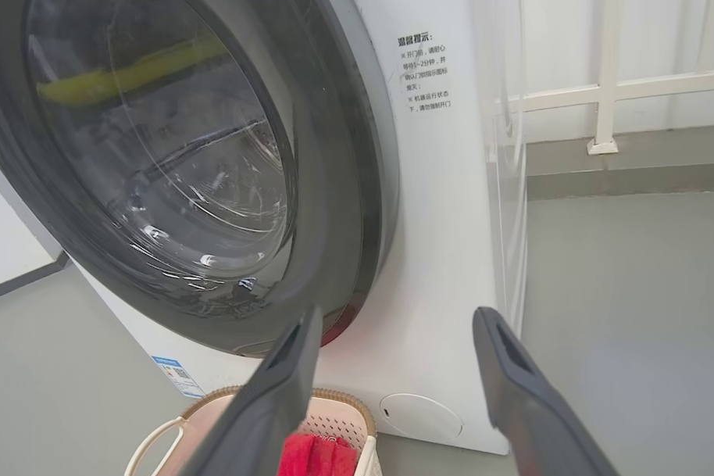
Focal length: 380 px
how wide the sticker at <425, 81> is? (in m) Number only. 0.032
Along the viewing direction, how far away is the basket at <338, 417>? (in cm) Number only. 46.7
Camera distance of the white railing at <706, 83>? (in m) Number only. 0.846
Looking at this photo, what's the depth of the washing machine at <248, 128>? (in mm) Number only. 347
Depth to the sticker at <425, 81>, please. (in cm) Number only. 24.4
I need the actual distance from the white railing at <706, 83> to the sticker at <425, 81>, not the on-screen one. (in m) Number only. 0.981
